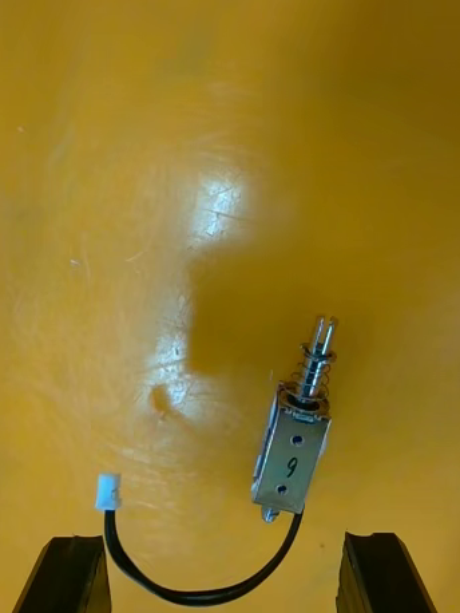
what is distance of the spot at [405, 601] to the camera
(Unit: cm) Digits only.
8.3
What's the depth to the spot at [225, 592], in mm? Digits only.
168
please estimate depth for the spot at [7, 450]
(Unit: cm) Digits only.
16.1
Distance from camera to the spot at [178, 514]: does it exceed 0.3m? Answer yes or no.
no
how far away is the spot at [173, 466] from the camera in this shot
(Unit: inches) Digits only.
6.1
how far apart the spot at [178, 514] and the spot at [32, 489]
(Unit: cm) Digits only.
4.7
